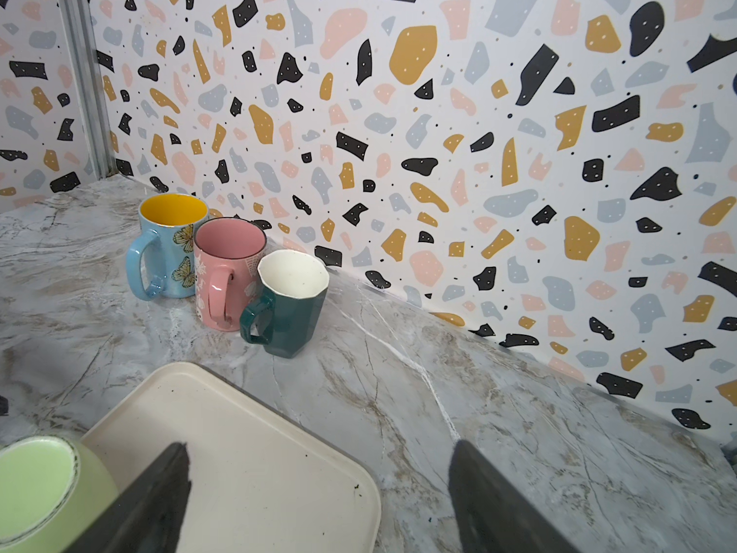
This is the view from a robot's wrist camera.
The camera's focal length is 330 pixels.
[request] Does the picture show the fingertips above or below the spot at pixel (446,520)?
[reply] above
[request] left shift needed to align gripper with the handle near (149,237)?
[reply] yes
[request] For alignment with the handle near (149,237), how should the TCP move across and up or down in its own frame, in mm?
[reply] 199 to the left, then 57 down
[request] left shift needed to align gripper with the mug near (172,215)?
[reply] yes
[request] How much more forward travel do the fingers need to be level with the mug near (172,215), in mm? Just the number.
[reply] 385
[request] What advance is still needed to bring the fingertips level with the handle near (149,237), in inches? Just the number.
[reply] 12.1
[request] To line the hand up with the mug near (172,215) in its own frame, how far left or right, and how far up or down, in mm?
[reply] 202 to the left, then 56 down
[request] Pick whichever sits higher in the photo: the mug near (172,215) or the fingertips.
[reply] the mug near (172,215)
